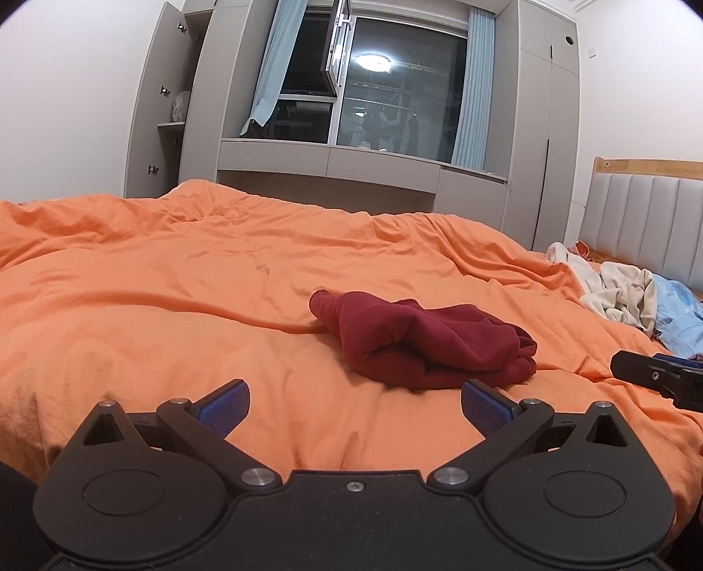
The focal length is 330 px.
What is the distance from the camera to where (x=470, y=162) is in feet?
7.45

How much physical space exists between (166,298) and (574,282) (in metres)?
1.03

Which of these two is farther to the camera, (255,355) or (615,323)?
(615,323)

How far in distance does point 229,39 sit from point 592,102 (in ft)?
8.30

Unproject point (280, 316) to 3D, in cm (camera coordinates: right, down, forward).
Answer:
(-12.2, 2.2, 51.8)

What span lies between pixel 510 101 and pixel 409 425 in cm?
243.2

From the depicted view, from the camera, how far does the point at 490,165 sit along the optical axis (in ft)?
7.07

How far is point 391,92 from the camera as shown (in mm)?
2482

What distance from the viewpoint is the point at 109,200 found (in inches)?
28.15

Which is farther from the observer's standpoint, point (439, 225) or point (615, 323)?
point (439, 225)

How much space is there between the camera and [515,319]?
0.64 m

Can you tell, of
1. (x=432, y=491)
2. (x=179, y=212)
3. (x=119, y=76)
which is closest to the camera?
(x=432, y=491)

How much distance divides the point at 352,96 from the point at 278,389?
2927 millimetres

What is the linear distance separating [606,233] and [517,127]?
3.212 ft

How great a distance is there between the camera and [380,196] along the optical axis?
6.684 ft

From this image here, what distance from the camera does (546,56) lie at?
1582 mm

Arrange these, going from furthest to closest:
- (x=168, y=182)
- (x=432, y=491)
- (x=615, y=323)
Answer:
(x=168, y=182) > (x=615, y=323) > (x=432, y=491)

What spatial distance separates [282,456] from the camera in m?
0.17

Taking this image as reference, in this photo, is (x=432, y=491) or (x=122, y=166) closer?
(x=432, y=491)

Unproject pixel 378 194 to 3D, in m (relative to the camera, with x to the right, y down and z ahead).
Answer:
(0.134, -0.693, 2.033)

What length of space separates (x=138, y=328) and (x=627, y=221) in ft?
5.79

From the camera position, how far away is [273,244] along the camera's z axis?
94.6 cm

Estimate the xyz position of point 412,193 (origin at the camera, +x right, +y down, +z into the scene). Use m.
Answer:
(0.355, -0.706, 2.026)
